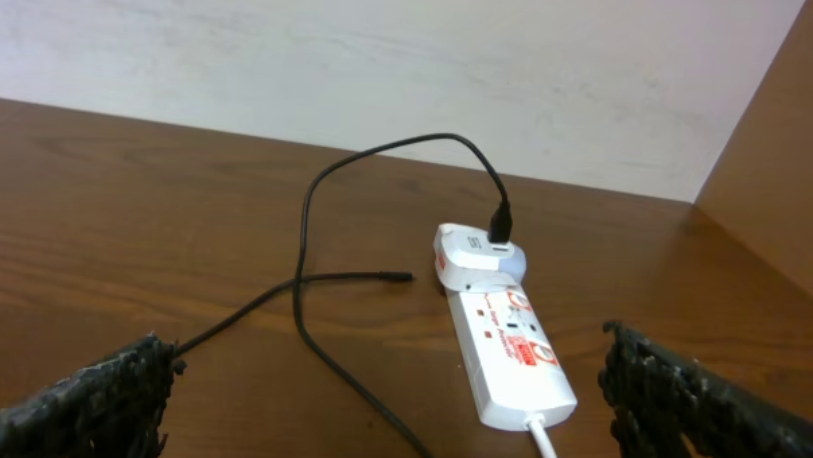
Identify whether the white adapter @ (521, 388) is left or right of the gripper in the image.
Right.

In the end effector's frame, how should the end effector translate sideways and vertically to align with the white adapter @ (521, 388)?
3.5 in right, then 5.6 in down.

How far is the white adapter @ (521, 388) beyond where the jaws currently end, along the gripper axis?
5.3 in.

